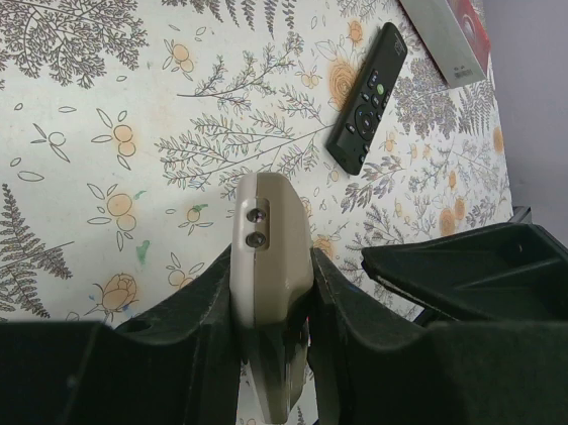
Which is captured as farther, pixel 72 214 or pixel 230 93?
pixel 230 93

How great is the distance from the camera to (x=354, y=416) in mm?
64

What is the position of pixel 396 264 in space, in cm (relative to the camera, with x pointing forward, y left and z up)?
(15.4, -4.4, -2.0)

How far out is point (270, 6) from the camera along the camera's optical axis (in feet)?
0.896

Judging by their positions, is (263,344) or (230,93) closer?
(263,344)

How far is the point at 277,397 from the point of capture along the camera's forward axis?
0.140 meters

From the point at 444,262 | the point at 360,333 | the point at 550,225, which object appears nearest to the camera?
the point at 360,333

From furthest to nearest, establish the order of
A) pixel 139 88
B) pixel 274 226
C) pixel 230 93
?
pixel 230 93 → pixel 139 88 → pixel 274 226

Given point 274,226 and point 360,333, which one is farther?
point 274,226

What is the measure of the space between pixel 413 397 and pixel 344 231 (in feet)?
0.939

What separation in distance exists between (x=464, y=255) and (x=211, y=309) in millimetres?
125

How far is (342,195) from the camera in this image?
32.2 cm

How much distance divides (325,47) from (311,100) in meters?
0.050

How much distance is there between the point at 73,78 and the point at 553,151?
2.166ft

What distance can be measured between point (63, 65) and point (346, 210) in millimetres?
222

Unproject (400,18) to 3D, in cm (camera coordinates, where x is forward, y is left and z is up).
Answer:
(39.5, -11.8, 19.6)

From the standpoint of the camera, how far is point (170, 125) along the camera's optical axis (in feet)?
0.719

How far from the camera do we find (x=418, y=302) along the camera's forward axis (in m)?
0.150

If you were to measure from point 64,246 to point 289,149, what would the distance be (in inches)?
6.23

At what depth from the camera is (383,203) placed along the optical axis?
0.365 m

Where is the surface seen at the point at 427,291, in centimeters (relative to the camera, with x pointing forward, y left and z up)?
(14.7, -5.3, -2.9)

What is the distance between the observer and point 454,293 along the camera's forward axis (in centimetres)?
14.8

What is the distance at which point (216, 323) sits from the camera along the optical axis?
0.082 m
